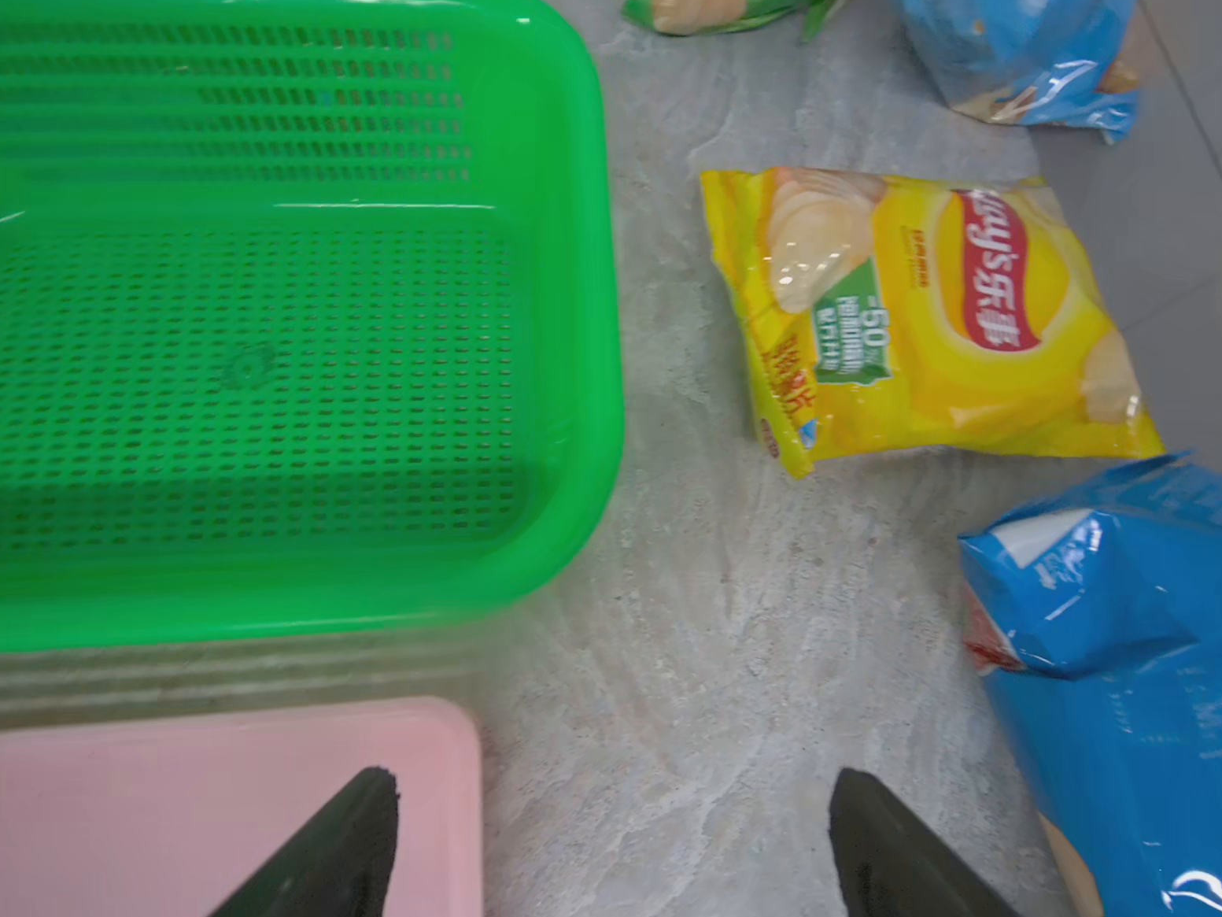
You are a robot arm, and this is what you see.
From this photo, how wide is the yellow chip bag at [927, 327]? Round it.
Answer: Approximately 5in.
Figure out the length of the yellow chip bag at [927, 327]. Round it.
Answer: Roughly 7in.
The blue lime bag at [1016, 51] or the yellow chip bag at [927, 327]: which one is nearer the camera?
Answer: That would be the yellow chip bag.
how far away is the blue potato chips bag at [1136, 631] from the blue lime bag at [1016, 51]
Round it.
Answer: 12in
